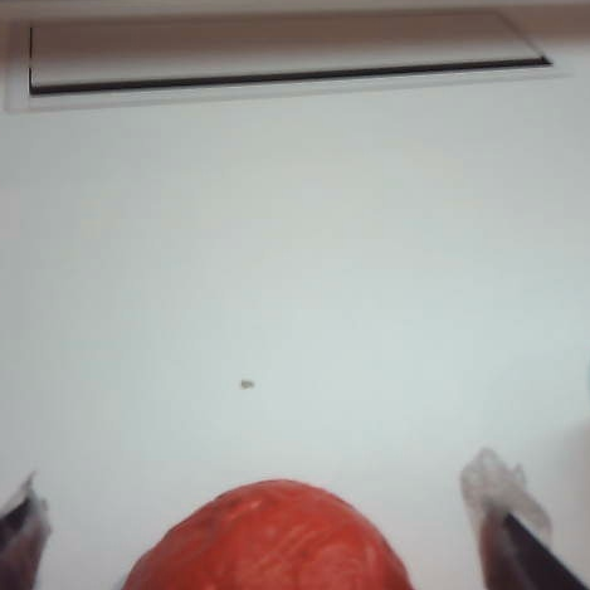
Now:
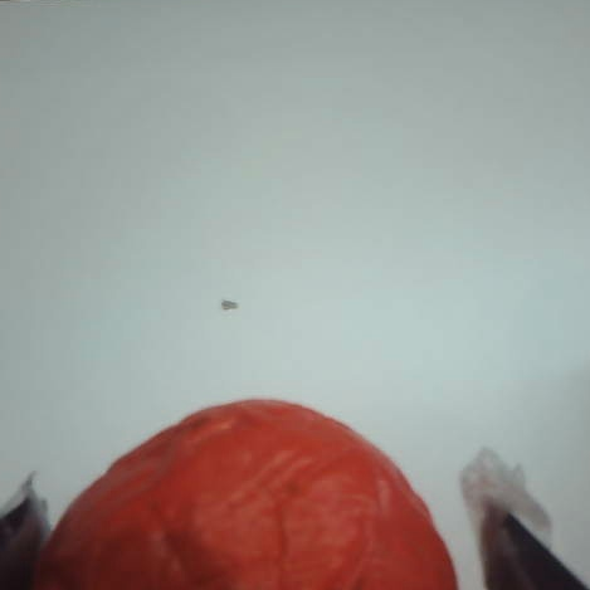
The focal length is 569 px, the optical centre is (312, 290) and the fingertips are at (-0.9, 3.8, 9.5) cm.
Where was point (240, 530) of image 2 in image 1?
[268, 585]
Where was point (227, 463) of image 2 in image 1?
[257, 535]
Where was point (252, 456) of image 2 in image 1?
[274, 529]
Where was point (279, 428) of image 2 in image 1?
[294, 507]
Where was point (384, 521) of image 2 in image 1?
[370, 579]
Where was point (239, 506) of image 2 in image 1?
[267, 567]
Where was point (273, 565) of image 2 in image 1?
out of view
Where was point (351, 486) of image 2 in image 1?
[346, 552]
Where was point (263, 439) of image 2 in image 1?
[282, 516]
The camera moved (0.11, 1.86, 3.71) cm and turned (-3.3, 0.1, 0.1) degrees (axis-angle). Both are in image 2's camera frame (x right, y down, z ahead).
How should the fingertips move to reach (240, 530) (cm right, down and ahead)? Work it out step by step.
Match in image 1: (268, 585)
Lens distortion: small
With the camera's turn undone = (268, 585) rotated by (3.3, -0.1, -0.1) degrees = (269, 545)
Parallax in x = 269 − 240 = 29 px
Pixels from centre = 269 − 312 = -43 px
Depth = (focal length × move right − pixels from centre × move ahead) ÷ parallax = (569 × 0.11 − (-43) × 3.71) ÷ 29 = (62.59 − (-159.53)) ÷ 29 = 222.12 ÷ 29 = 7.7 cm
Right of the camera = (x − centre x) × depth ÷ focal length = (240 − 312) × 7.7 ÷ 569 = -1.0 cm
Down from the camera = (y − centre y) × depth ÷ focal length = (530 − 290) × 7.7 ÷ 569 = 3.2 cm
Offset = (right, down, depth) − fingertips = (-1.0, 3.2, 7.7) − (-0.9, 3.8, 9.5) = (-0.1, -0.6, -1.8) cm
Is that point where the fingertips would close? maybe
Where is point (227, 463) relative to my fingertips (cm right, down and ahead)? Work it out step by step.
Match in image 1: (257, 535)
Lens distortion: small
With the camera's turn undone = (257, 535) rotated by (3.3, -0.1, -0.1) degrees = (258, 497)
Parallax in y = 497 − 463 = 34 px
Pixels from centre = 497 − 290 = 207 px
Depth = (focal length × move down − pixels from centre × move ahead) ÷ parallax = (569 × 1.86 − 207 × 3.71) ÷ 34 = (1058.34 − 767.97) ÷ 34 = 290.37 ÷ 34 = 8.5 cm
Right of the camera = (x − centre x) × depth ÷ focal length = (227 − 312) × 8.5 ÷ 569 = -1.3 cm
Down from the camera = (y − centre y) × depth ÷ focal length = (463 − 290) × 8.5 ÷ 569 = 2.6 cm
Offset = (right, down, depth) − fingertips = (-1.3, 2.6, 8.5) − (-0.9, 3.8, 9.5) = (-0.4, -1.2, -1.0) cm
Is that point where the fingertips would close? maybe
